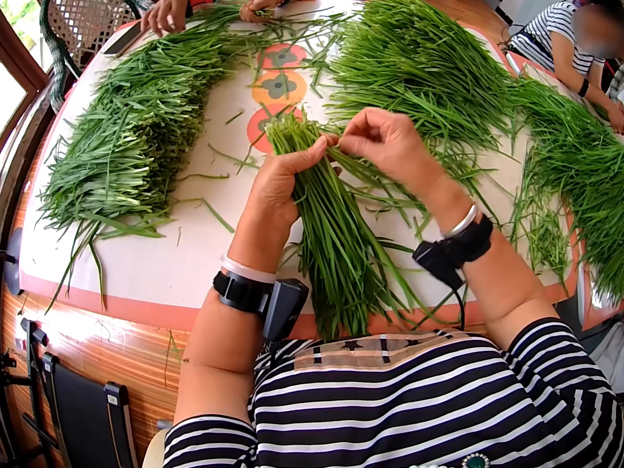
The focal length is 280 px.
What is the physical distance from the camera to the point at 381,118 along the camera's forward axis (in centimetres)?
27.7

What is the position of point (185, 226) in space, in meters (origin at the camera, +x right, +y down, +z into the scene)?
(-0.179, -0.008, 0.360)

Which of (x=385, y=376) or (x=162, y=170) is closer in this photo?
(x=385, y=376)

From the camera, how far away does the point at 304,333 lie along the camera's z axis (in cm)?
33.2

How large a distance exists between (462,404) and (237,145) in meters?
0.428

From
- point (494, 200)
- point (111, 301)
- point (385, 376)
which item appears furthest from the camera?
point (494, 200)

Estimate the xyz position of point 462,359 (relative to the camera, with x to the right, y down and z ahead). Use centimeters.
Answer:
(14.6, 12.4, 21.8)

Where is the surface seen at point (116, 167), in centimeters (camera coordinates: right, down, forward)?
(-26.8, -8.6, 29.7)

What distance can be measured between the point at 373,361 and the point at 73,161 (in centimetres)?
53.5

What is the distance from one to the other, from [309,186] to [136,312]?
0.996ft

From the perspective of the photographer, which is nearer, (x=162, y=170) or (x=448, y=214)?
(x=448, y=214)

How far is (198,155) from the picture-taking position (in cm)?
38.8

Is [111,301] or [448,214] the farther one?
[111,301]

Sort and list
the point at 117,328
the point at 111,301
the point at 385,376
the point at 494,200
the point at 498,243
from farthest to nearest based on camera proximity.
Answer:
1. the point at 117,328
2. the point at 494,200
3. the point at 111,301
4. the point at 498,243
5. the point at 385,376

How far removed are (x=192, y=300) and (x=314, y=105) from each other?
13.92 inches

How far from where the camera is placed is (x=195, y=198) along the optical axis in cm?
36.9

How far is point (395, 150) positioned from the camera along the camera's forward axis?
270 mm

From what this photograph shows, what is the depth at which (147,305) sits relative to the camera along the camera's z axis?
33.0 centimetres

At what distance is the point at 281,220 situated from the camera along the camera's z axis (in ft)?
1.004

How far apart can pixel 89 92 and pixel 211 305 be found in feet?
2.050

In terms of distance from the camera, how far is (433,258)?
0.297 meters

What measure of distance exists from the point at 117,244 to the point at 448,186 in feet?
1.491

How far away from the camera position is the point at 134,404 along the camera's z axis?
831 millimetres
